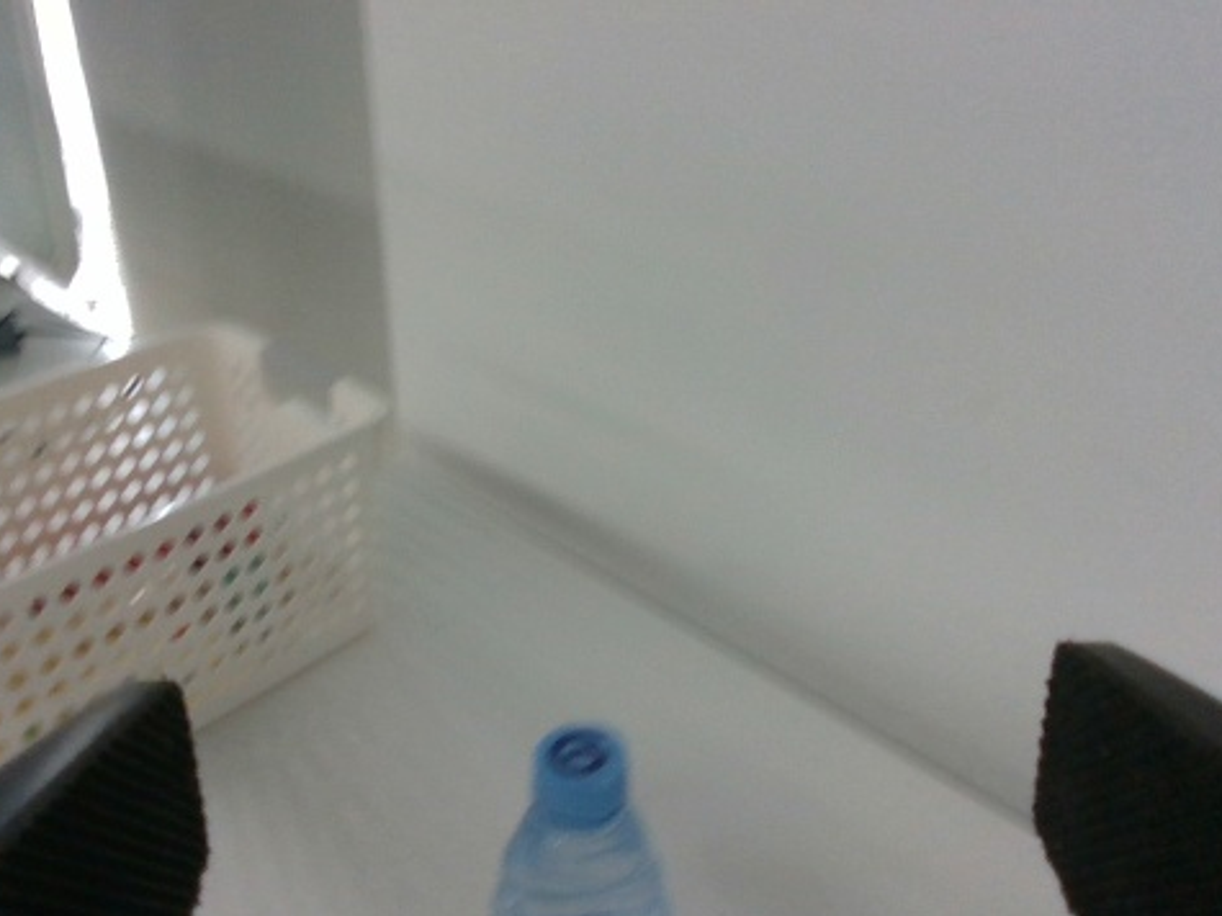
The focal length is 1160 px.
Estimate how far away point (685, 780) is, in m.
0.603
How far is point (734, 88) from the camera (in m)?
0.583
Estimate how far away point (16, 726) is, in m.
0.549
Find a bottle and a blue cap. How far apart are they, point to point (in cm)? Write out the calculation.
Bottle: at (582, 865), depth ≈ 38.9 cm
Blue cap: at (582, 760), depth ≈ 38.7 cm
Difference across the image ≈ 3.6 cm
Depth difference = 38.9 − 38.7 = 0.2 cm
Straight-line distance = √(difference across the image² + depth difference²) = √(3.6² + 0.2²) = 3.6 cm
